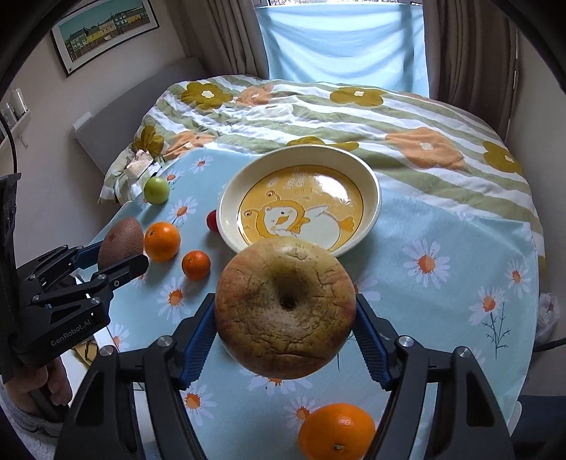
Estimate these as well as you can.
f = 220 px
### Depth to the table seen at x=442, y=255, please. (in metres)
0.202 meters.

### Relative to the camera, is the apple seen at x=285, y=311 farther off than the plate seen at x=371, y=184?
No.

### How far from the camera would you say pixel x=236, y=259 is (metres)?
0.101 meters.

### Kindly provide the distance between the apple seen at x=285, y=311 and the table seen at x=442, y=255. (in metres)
0.216 meters.

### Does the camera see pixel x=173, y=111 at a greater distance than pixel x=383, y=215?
Yes.

